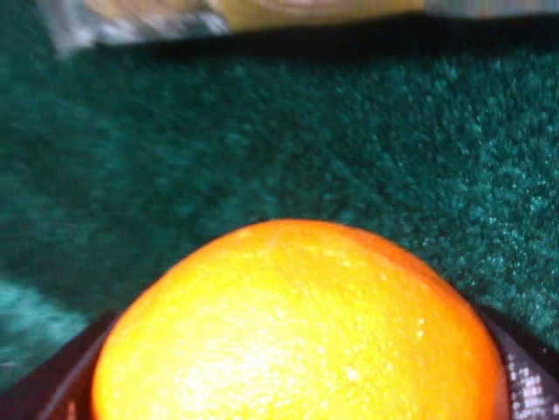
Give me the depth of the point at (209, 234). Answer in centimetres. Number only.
15
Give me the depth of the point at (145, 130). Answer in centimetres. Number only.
15
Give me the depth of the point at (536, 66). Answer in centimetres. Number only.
13
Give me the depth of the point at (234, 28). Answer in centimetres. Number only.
12
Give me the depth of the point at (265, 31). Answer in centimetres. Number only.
13
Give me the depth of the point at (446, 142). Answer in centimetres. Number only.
13
